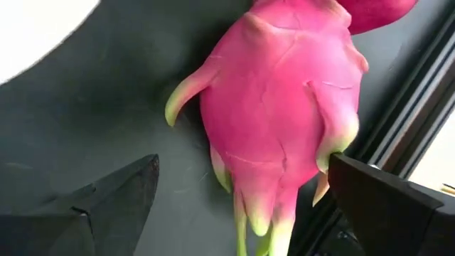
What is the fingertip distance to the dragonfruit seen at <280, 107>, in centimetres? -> Around 3.2 cm to the dragonfruit seen at <280, 107>.
